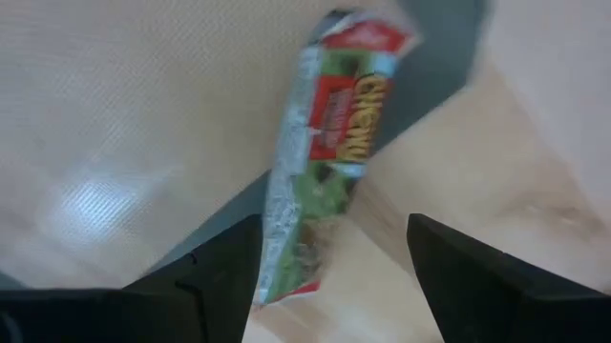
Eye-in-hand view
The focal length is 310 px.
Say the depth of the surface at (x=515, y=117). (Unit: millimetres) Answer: 125 mm
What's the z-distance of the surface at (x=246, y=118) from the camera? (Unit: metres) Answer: 0.130 m
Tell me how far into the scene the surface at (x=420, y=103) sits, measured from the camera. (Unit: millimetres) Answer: 124 mm
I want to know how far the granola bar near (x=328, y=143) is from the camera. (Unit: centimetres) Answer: 10.9 cm
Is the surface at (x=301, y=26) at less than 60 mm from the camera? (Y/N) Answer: N
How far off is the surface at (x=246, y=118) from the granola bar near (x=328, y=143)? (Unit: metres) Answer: 0.041 m
